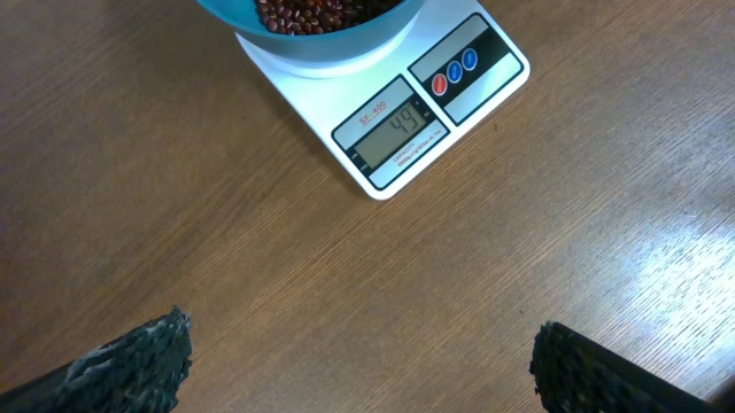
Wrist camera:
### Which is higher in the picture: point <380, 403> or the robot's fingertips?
In the picture, the robot's fingertips appear higher than point <380, 403>.

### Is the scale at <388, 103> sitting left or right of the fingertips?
Going by the photo, right.

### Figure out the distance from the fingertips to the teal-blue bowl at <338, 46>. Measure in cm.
roughly 16.9 centimetres

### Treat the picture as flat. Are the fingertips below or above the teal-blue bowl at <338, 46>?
The fingertips appear below the teal-blue bowl at <338, 46> in the picture.

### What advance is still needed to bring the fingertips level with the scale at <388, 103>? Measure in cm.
Still 20.2 centimetres.

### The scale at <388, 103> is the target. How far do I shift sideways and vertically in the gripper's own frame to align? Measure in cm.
Move 1.5 centimetres to the right and 2.1 centimetres up.

